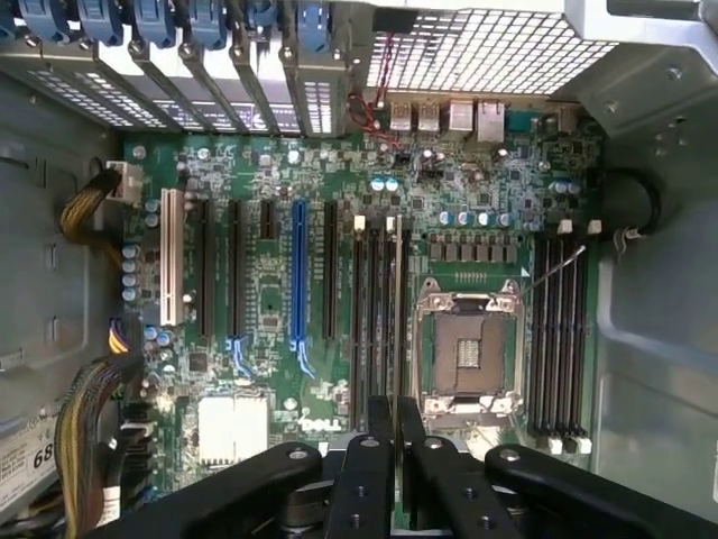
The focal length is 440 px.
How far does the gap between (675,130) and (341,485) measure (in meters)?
0.247

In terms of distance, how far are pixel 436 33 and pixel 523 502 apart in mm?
172

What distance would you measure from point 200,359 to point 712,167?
0.309 metres

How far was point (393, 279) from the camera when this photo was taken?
295 millimetres

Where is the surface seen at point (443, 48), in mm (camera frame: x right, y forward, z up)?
(39, 199, 102)

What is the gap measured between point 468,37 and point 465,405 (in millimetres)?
224

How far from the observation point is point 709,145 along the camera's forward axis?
21.4cm

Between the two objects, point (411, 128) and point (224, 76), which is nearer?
point (224, 76)

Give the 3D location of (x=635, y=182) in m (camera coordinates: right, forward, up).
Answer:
(0.170, 0.267, 0.056)

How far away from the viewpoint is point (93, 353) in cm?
26.7

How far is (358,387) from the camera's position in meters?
0.297

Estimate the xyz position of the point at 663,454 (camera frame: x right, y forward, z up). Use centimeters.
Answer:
(17.1, 24.4, -10.0)

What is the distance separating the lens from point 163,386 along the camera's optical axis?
11.52 inches

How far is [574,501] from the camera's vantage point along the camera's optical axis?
3.34 inches

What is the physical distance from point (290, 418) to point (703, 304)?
0.247 meters

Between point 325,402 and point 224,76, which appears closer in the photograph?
point 224,76

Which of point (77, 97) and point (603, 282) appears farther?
point (603, 282)

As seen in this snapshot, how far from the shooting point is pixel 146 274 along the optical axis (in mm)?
288

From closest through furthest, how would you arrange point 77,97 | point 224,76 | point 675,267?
point 224,76 → point 77,97 → point 675,267

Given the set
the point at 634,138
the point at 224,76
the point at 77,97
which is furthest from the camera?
the point at 634,138

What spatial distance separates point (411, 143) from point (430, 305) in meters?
0.109

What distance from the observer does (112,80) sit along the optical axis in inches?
7.80

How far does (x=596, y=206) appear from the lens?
30.4 centimetres
